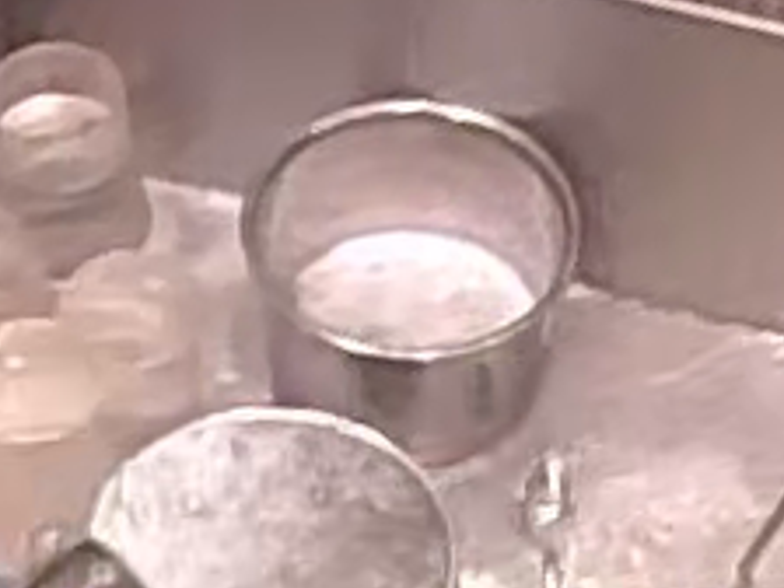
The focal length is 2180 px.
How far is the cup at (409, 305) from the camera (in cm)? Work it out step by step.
Opposite edges: (423, 97), (423, 465)
Actual size ≈ 18.0 cm
Apparent size = 465 − 97 = 368 px
Distance from the camera = focal length × actual size ÷ apparent size = 2180 × 18.0 ÷ 368 = 106.6 cm
